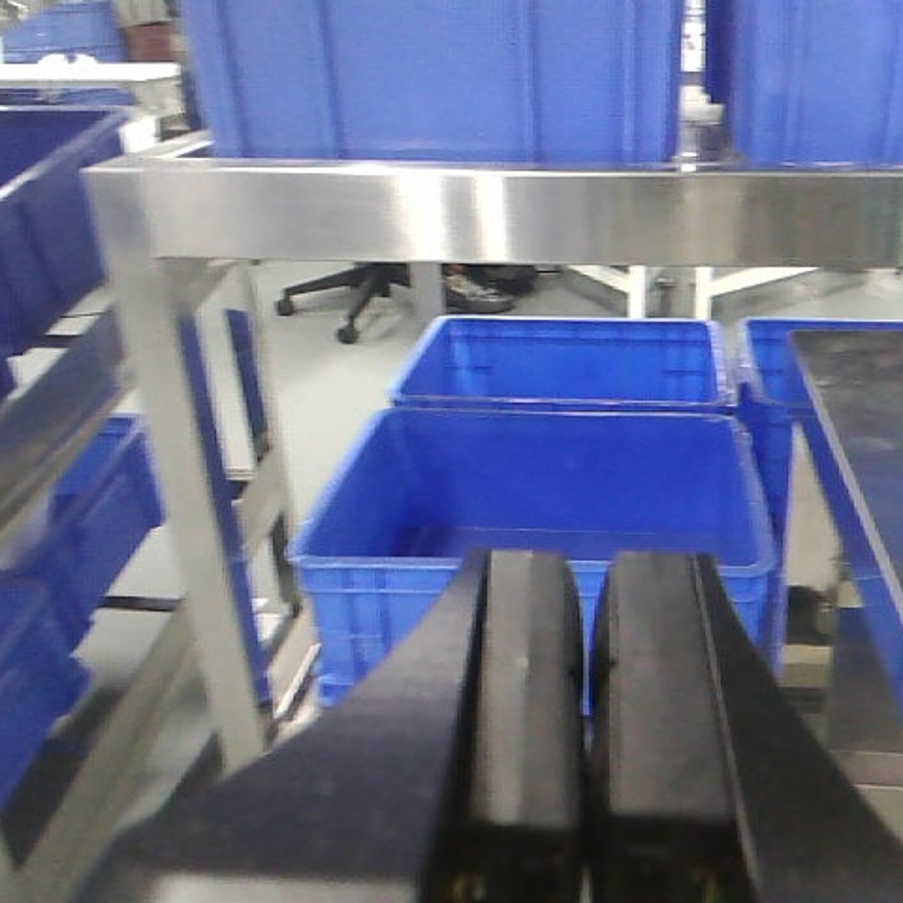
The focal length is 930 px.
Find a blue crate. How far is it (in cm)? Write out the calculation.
Pixel: (356, 79)
Edge pixels: (196, 81), (678, 81)
Apparent size = 678 - 196 = 482 px
Physical size ≈ 31.9 cm
Depth = focal length × physical size / apparent size = 930 × 31.9 / 482 = 61.5 cm
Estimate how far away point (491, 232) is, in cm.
60.3
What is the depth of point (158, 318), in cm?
63.5
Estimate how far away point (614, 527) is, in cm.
115.8
